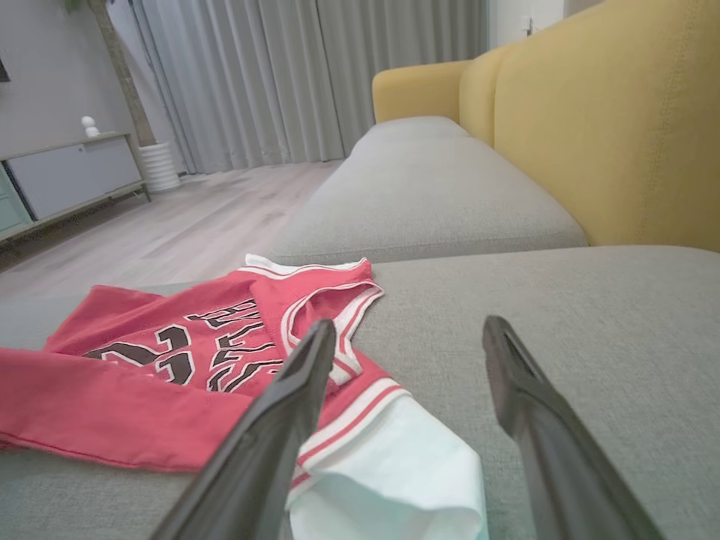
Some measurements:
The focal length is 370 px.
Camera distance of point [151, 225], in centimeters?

231.4 centimeters

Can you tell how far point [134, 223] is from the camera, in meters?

2.400 meters

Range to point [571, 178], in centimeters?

66.9 centimeters

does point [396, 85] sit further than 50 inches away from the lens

Yes

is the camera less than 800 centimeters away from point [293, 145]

Yes

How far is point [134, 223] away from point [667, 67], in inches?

103.2 inches

